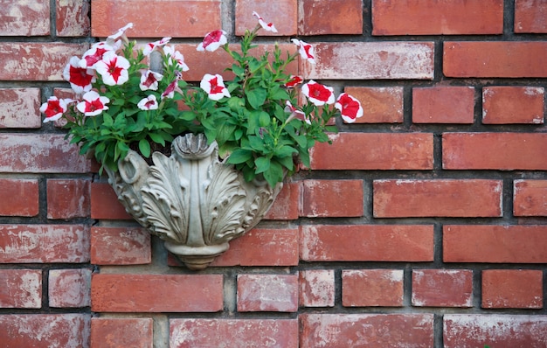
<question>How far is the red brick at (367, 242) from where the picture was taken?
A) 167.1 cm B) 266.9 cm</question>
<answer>A</answer>
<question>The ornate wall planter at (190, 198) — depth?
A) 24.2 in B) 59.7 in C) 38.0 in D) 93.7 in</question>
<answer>B</answer>
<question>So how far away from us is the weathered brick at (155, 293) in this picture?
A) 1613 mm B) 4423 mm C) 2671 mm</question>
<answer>A</answer>
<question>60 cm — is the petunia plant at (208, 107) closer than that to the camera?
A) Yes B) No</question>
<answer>B</answer>
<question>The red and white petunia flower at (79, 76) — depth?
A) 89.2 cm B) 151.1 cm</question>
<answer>B</answer>
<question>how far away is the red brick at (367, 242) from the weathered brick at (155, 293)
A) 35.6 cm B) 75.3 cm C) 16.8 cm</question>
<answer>A</answer>
